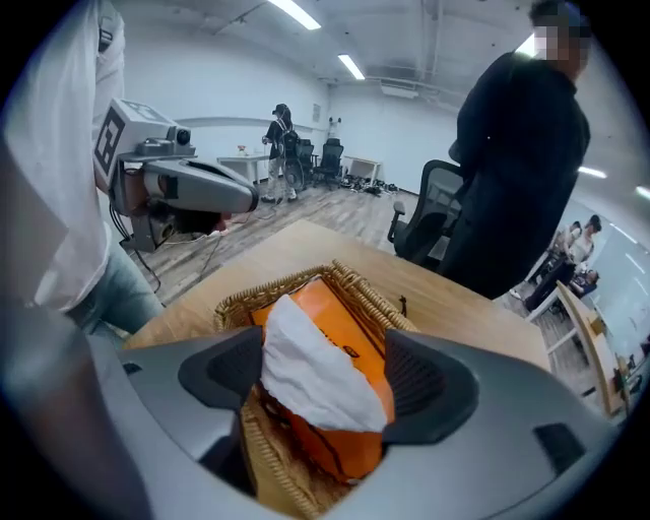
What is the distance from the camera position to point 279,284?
0.495 ft

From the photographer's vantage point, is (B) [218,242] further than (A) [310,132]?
No

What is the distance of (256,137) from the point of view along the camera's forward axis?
2.533m

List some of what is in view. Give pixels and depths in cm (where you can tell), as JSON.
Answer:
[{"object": "tissue", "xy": [311, 371]}, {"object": "pack", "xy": [340, 304], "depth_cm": 15.1}]

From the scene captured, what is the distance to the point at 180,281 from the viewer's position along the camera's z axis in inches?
41.41

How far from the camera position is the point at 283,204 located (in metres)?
2.470

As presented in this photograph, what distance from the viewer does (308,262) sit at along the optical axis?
308 mm

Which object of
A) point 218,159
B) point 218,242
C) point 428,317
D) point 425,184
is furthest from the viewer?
point 218,159

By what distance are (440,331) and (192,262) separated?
5.918ft

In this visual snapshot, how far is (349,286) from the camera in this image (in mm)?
155

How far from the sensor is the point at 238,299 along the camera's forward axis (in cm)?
12.9

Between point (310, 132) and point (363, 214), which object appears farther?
point (310, 132)

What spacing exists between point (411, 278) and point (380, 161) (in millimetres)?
4915

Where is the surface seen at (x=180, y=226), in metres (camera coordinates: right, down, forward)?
(-0.173, -0.035, 0.145)

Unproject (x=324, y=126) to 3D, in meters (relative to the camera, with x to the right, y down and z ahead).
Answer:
(0.058, -4.006, 3.933)

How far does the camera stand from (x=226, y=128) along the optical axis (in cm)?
199.7

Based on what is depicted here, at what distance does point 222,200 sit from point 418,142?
5.284 metres

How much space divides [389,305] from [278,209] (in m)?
2.415
